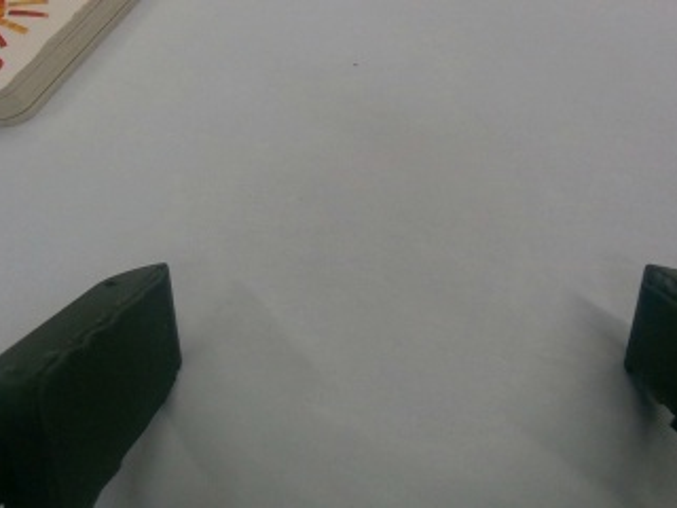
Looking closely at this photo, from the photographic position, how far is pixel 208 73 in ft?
0.443

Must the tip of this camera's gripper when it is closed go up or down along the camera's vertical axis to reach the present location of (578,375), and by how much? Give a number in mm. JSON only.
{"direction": "down", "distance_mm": 19}

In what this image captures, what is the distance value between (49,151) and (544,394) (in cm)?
13.4

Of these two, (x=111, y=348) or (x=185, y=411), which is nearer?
(x=111, y=348)

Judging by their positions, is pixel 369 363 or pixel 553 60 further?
pixel 553 60

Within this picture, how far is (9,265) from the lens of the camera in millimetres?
109

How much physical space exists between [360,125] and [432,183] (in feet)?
0.085

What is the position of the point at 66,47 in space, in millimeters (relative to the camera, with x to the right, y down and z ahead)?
(-77, -58, 133)

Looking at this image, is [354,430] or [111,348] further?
[354,430]

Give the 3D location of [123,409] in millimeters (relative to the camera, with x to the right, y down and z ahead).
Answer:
(-32, 23, 69)

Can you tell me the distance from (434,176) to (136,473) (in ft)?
0.298

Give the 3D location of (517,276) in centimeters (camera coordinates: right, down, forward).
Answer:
(4.1, 0.5, 10.2)

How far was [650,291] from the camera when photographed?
0.242ft

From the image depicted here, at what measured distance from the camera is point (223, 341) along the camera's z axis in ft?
0.322

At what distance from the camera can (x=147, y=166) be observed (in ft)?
0.395

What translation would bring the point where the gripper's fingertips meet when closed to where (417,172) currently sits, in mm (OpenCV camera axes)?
(6, -27, 4)

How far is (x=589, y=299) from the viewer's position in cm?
9.9

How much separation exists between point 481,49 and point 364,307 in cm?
8.9

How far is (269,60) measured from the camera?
5.38 inches

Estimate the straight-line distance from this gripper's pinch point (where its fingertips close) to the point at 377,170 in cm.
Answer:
2.8

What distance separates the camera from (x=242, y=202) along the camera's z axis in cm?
11.4

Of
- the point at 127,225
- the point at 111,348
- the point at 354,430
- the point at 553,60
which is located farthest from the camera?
the point at 553,60

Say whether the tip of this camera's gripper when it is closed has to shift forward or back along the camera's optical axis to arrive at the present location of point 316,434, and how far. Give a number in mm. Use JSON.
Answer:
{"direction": "back", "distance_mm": 23}

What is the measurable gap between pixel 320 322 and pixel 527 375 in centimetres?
4.4

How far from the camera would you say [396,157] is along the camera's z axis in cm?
11.8

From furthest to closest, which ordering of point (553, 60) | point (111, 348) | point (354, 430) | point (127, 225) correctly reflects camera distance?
1. point (553, 60)
2. point (127, 225)
3. point (354, 430)
4. point (111, 348)

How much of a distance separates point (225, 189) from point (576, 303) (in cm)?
8.7
